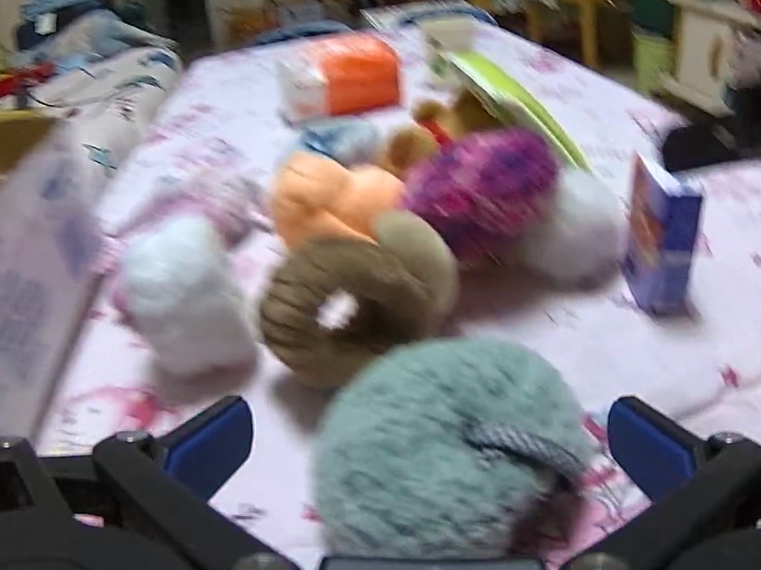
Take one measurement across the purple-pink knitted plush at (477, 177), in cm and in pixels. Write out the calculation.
True size ≈ 5.7 cm
Edges: (446, 142), (524, 231)
Size in the image = sqrt((524 - 446)^2 + (231 - 142)^2) = 118 px
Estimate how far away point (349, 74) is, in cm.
51.6
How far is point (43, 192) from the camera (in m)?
0.238
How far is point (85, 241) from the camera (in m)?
0.287
